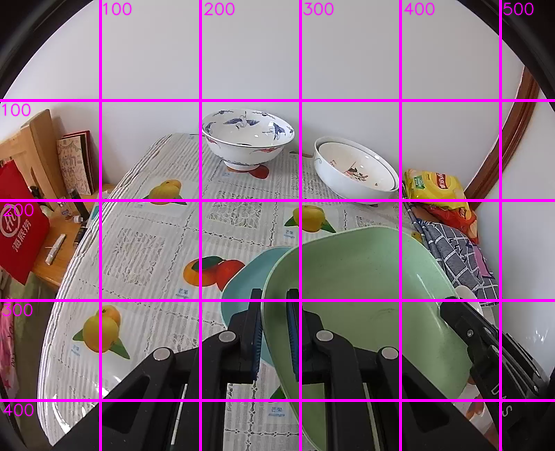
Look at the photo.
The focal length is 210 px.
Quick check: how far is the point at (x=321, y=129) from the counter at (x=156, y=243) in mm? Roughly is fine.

That's roughly 431 millimeters.

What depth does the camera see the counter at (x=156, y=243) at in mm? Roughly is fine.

The depth is 263 millimeters.

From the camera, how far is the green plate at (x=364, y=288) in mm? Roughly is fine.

That's 141 millimeters.

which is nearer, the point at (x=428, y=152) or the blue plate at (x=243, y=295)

The blue plate at (x=243, y=295) is closer.

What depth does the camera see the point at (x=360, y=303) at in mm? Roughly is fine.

About 136 millimeters from the camera.

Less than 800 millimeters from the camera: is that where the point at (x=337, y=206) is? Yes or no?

Yes

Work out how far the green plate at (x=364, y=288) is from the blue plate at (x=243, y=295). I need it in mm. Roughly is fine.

My estimate is 136 millimeters.

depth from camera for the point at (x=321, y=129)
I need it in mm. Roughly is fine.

Approximately 452 millimeters.

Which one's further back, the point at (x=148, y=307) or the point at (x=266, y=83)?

The point at (x=266, y=83), it's more distant.

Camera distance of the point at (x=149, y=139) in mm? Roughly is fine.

About 460 millimeters from the camera.

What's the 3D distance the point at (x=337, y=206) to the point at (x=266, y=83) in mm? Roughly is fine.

I'd say 311 millimeters.

